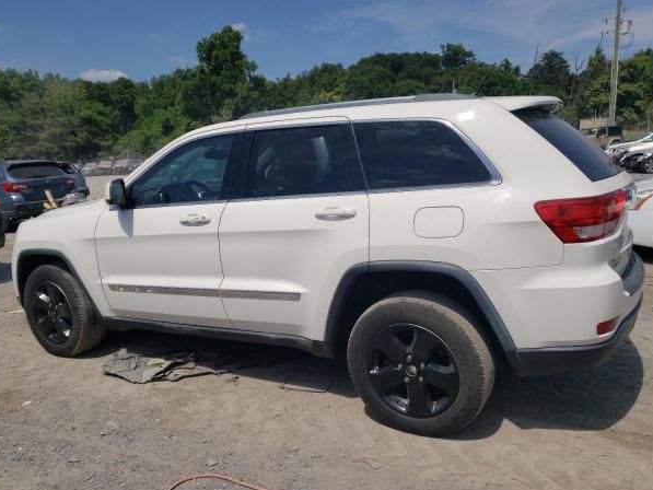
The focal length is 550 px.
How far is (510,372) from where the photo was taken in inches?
154

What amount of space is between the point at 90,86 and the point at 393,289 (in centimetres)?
8591

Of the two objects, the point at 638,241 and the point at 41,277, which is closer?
the point at 41,277

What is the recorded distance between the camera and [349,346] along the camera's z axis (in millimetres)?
3191

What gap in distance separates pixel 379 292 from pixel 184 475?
1.47 metres

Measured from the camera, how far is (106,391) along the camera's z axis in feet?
13.0

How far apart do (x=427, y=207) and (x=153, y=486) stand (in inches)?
79.8

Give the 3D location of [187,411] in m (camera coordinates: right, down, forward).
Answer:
(-0.92, 1.10, 3.59)

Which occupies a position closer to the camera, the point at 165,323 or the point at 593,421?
the point at 593,421

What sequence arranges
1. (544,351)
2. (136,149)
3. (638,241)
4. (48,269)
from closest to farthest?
1. (544,351)
2. (48,269)
3. (638,241)
4. (136,149)

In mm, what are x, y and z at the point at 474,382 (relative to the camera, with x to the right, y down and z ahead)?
(771, 717, 2861)

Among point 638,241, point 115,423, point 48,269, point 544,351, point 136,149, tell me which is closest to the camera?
point 544,351

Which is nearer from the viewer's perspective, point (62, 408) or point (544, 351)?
point (544, 351)

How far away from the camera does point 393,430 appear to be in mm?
3221

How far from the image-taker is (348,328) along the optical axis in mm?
3445

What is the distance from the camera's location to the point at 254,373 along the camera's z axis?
4.12 meters

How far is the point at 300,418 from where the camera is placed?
3.43m

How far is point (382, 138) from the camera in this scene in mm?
3138

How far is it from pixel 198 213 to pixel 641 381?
3149 millimetres

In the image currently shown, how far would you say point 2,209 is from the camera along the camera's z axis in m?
11.1

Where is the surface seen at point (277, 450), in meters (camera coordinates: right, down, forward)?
(-0.28, 1.17, 3.10)

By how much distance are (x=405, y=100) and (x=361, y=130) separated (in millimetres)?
336

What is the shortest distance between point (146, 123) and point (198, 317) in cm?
7679
